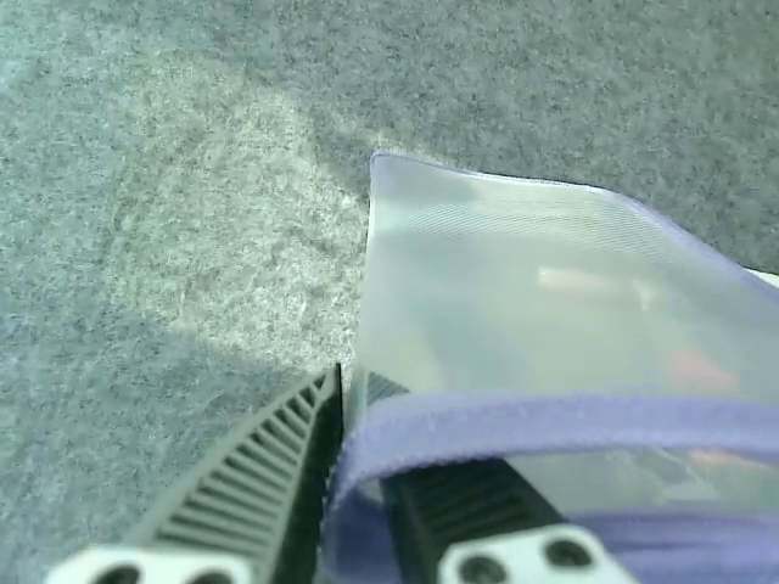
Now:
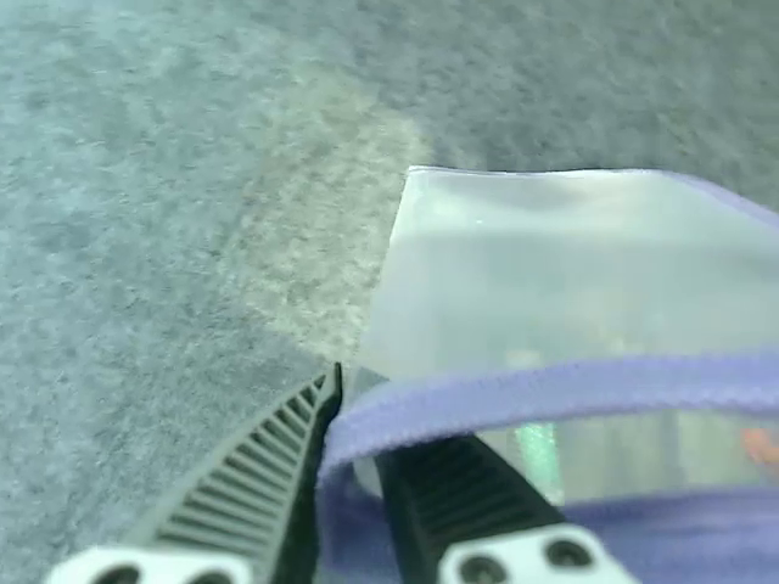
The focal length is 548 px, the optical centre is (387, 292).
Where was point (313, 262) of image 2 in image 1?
[208, 251]
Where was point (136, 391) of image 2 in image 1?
[36, 426]
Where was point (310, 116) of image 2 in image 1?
[177, 105]
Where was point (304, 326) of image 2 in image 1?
[211, 319]
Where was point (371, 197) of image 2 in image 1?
[257, 175]
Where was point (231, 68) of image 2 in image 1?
[84, 71]
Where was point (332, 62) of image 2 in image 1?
[191, 49]
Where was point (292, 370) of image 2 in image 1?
[205, 367]
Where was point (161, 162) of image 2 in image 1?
[23, 177]
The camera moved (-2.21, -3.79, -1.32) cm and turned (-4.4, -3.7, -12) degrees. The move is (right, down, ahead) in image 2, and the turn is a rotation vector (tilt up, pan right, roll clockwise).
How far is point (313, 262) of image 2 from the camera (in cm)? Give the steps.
Match in image 1: (208, 251)
Lens distortion: small
Without the rotation = (208, 251) rotated by (4.4, 3.7, 12) degrees = (261, 177)
Disparity in y = 177 - 262 = -85 px
Pixels from centre = 177 - 292 = -115 px
Depth = (focal length · move down - pixels from centre · move ahead) / disparity = (548 · (-3.79) - (-115) · (-1.32)) / (-85) = (-2076.92 - 151.8) / (-85) = -2228.72 / (-85) = 26.2 cm
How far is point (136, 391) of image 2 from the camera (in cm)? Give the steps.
Match in image 1: (36, 426)
Lens distortion: small
Without the rotation = (36, 426) rotated by (4.4, 3.7, 12) degrees = (72, 310)
Disparity in y = 310 - 391 = -81 px
Pixels from centre = 310 - 292 = 18 px
Depth = (focal length · move down - pixels from centre · move ahead) / disparity = (548 · (-3.79) - 18 · (-1.32)) / (-81) = (-2076.92 - (-23.76)) / (-81) = -2053.16 / (-81) = 25.3 cm
